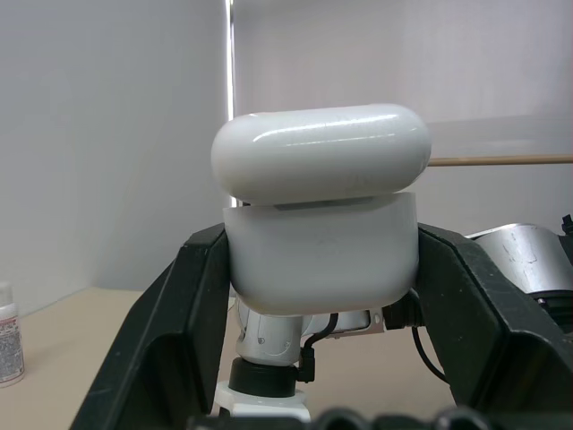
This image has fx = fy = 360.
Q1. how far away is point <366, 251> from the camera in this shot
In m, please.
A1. approx. 0.087m

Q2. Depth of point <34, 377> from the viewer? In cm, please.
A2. approx. 45.4cm

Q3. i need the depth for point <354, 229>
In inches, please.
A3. approx. 3.4in

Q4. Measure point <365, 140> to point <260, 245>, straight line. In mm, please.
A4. approx. 36mm

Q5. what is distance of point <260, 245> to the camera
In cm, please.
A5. approx. 8.8cm

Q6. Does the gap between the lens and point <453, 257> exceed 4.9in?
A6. no

